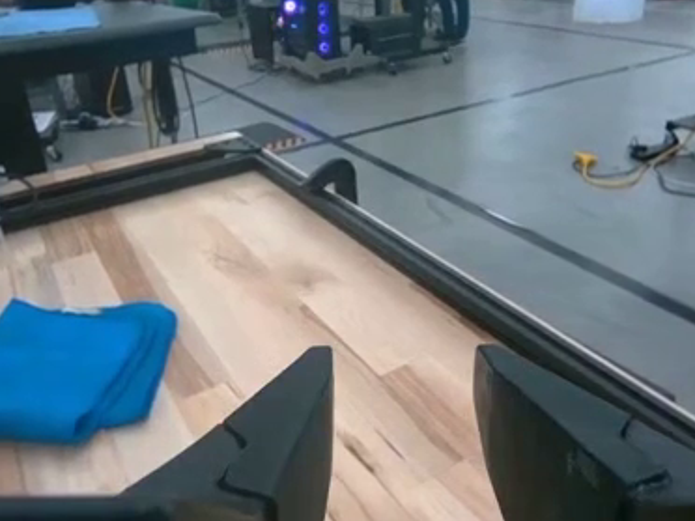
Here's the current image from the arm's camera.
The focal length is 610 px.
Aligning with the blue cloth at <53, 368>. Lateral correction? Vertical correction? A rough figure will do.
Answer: Left: 22 cm, down: 17 cm.
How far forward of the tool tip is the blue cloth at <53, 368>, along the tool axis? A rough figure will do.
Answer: About 28 cm.
